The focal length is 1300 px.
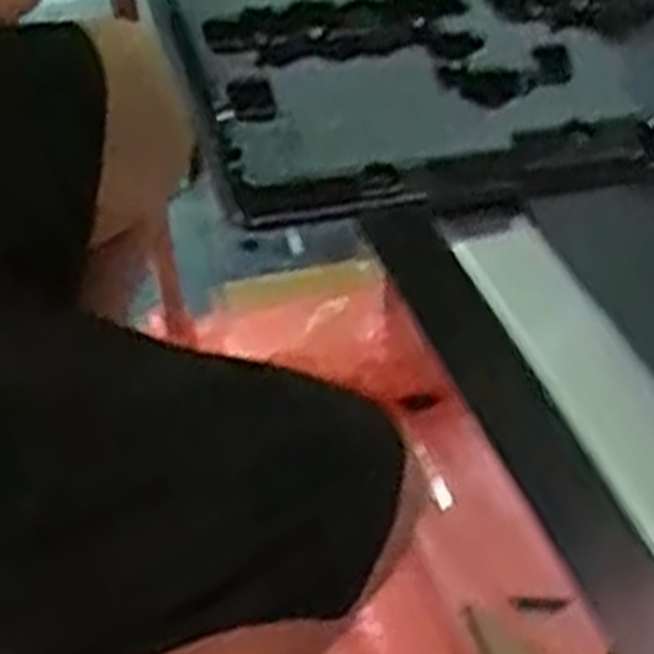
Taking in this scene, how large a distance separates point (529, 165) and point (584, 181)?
23 millimetres

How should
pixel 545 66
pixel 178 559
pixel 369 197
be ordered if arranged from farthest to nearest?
1. pixel 178 559
2. pixel 545 66
3. pixel 369 197

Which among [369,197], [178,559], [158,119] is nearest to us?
[369,197]

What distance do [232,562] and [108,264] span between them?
358 mm

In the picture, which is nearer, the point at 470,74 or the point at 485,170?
the point at 485,170

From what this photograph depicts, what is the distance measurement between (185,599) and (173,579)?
2.1 cm

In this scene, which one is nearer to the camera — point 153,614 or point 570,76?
point 570,76

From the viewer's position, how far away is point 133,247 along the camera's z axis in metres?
0.998

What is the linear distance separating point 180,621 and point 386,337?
825 mm

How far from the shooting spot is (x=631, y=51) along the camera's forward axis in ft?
1.564

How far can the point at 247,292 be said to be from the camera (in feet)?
5.656

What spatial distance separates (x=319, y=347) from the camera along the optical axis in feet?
5.219

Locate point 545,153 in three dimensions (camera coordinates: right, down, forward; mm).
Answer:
(66, -53, 393)

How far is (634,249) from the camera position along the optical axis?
0.423 m

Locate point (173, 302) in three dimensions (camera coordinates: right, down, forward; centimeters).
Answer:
(-17.7, -2.8, 153.5)

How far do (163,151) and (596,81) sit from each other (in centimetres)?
49.1

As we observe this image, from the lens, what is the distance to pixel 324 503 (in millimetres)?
697

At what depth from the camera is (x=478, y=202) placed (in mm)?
391

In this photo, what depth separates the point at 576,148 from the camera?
397 millimetres

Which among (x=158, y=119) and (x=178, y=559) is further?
(x=158, y=119)

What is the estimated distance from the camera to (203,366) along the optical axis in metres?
0.713

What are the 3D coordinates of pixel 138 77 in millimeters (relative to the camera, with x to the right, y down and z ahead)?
(-121, -160, 863)

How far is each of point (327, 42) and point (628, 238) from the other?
14.6cm
